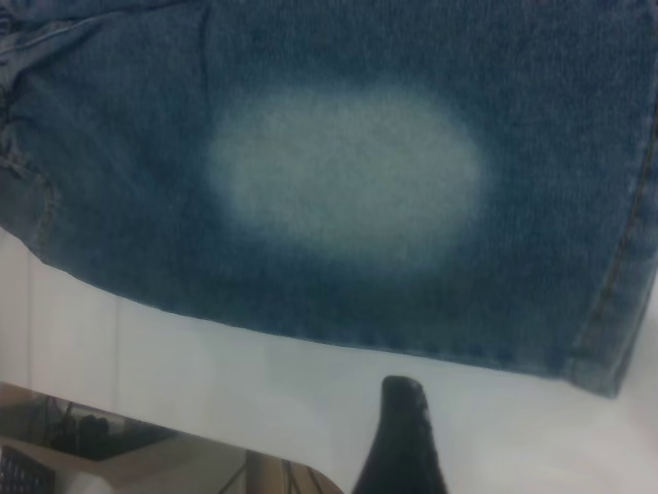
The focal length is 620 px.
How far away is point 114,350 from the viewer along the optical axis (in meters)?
0.476

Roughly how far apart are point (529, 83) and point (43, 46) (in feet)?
1.226

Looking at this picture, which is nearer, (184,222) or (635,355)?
(635,355)

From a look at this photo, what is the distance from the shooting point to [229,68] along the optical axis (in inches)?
16.25

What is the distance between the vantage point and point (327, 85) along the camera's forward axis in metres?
0.379

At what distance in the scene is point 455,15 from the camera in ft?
1.104

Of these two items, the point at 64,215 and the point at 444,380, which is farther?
the point at 64,215

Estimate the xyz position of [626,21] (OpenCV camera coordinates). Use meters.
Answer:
(0.140, -0.107, 0.290)

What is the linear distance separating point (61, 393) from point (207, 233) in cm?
20.5

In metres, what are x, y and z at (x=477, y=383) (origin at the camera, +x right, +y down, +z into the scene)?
(0.081, 0.069, 0.330)

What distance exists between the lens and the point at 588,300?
296 millimetres

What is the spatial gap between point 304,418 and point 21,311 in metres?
0.299

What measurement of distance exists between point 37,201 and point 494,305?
371mm

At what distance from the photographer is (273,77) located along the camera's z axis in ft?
1.303

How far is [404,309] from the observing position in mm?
347

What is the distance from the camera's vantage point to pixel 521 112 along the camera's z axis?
1.042ft

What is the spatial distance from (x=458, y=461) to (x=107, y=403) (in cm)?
27.6

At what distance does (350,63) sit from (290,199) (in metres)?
0.089

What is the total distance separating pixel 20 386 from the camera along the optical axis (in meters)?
0.541

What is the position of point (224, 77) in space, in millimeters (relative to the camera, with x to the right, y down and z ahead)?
(-65, -115, 415)
